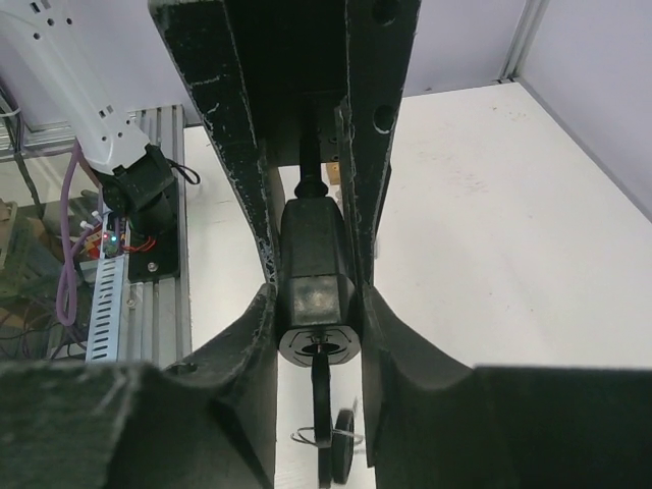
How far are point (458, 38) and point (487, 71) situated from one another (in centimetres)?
12.9

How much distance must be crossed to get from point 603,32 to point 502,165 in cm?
27.4

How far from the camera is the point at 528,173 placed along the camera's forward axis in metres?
0.673

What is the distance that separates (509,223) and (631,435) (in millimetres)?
635

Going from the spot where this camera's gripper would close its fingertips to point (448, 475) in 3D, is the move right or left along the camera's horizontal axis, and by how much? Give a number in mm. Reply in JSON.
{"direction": "right", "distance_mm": 16}

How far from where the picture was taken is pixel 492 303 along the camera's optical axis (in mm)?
527

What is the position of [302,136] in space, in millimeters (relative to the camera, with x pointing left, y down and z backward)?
(10, -44, -156)

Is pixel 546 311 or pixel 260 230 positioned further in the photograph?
pixel 546 311

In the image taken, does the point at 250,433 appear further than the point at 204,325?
No

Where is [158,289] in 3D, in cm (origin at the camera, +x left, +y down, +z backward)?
(23.2, 5.8, -54.1)

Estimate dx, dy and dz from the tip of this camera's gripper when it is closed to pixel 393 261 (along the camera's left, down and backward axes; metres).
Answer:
(-0.096, 0.002, -0.418)

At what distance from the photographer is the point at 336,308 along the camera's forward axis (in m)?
0.122

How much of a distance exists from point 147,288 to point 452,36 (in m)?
0.754

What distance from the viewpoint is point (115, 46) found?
67.7 cm

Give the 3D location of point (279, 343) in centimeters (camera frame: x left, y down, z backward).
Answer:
(1.2, 2.4, -10.0)

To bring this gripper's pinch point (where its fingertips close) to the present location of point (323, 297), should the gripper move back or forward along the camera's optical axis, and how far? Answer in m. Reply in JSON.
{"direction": "back", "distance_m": 0.025}

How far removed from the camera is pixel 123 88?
0.738m

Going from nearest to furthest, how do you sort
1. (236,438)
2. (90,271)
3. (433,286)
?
(236,438) < (433,286) < (90,271)

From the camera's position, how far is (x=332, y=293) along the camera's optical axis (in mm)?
125

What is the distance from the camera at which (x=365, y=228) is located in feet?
0.488

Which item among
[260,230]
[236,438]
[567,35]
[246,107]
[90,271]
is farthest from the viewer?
[567,35]

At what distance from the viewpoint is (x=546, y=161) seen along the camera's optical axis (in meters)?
0.693

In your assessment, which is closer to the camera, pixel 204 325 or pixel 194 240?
pixel 204 325

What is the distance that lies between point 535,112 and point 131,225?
2.497 feet

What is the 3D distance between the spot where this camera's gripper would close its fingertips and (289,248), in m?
0.026

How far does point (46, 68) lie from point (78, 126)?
62 mm

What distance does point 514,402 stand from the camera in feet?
0.108
